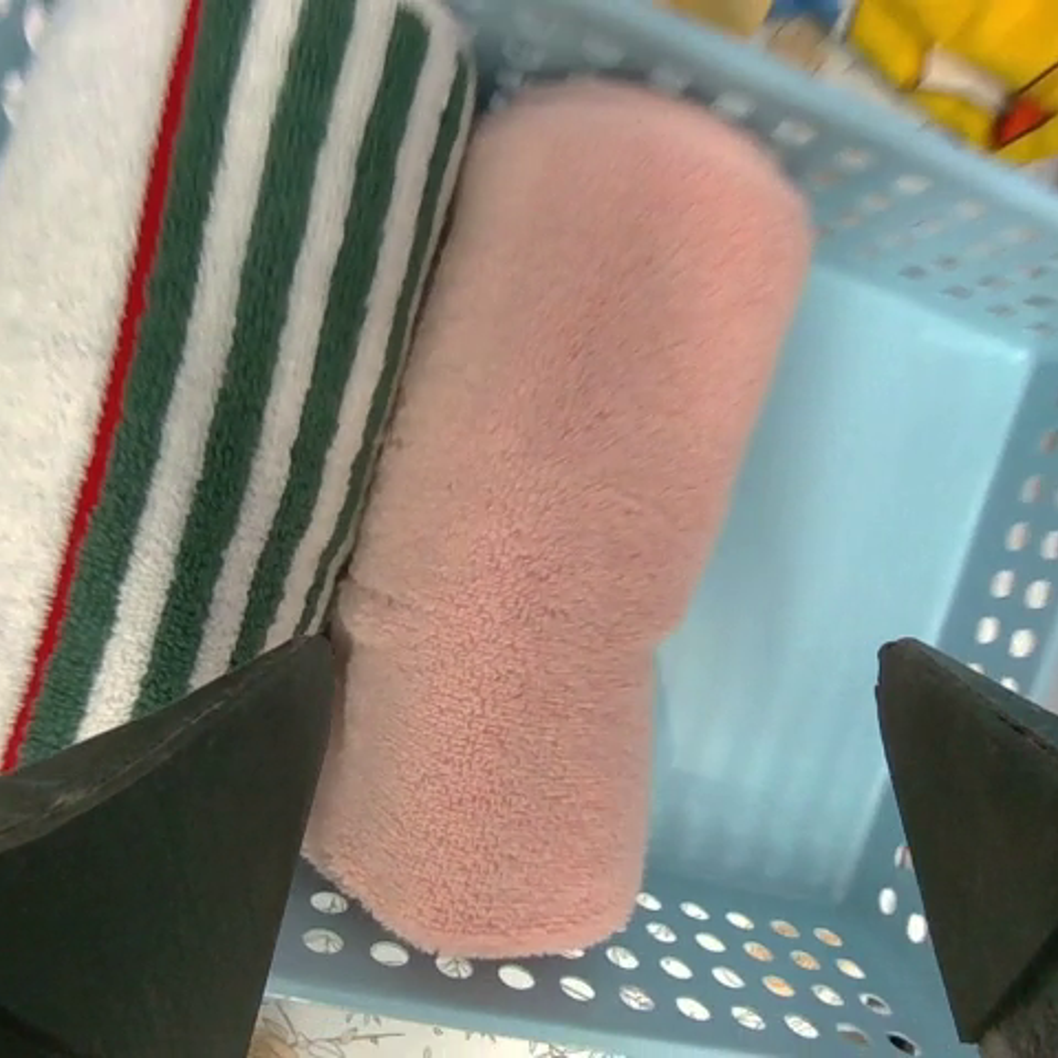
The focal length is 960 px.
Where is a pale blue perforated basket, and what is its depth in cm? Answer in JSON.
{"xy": [1030, 402], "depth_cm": 29.9}
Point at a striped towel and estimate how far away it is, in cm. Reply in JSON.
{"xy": [219, 208], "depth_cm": 17.2}
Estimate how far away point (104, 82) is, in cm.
16.9
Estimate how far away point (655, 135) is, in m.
0.193
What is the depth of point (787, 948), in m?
0.279
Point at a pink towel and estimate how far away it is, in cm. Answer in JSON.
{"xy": [622, 270], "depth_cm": 19.5}
